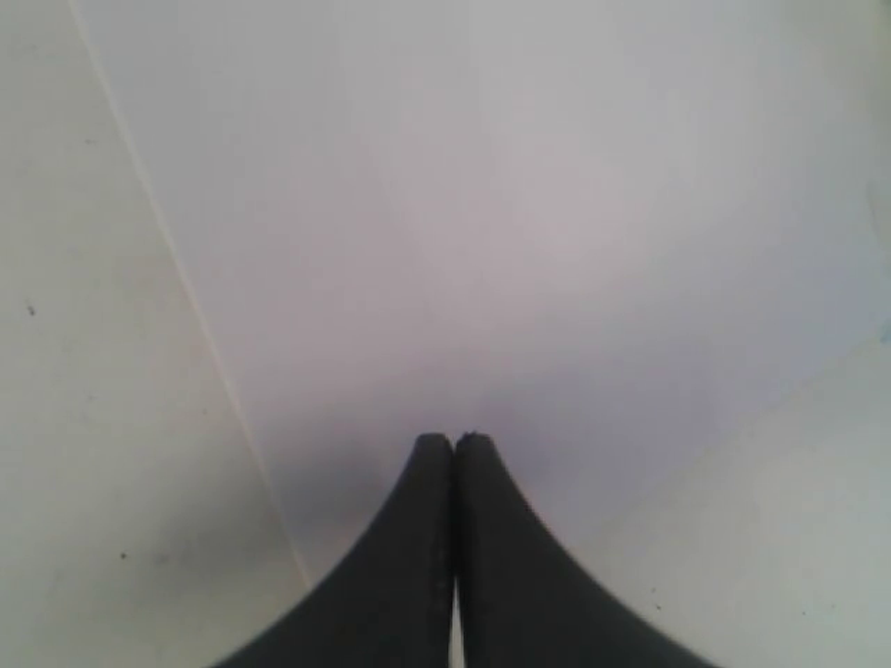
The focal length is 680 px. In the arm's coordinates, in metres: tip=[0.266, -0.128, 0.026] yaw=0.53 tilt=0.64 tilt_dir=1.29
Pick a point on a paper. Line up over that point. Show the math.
Paper: pixel (557, 209)
Going straight down, the gripper lands at: (420, 474)
Error right in the picture ≈ 0.034 m
Error up in the picture ≈ 0.054 m
Picture right, in the arm's axes = (cos(yaw), sin(yaw)) = (cos(0.53), sin(0.53)) = (0.863, 0.506)
Picture up, in the arm's axes = (-sin(yaw), cos(yaw)) = (-0.506, 0.863)
Move = error right × picture right + error up × picture up = 0.034 × (0.863, 0.506) + 0.054 × (-0.506, 0.863) = (0.002, 0.064) m
New position = tip + move = (0.266, -0.128) + (0.002, 0.064) = (0.268, -0.064) m
Distance to move = √(0.002² + 0.064²) = 0.064 m
Lined up before moving (within 0.02 m)? 0.064 ≥ 0.02, so no
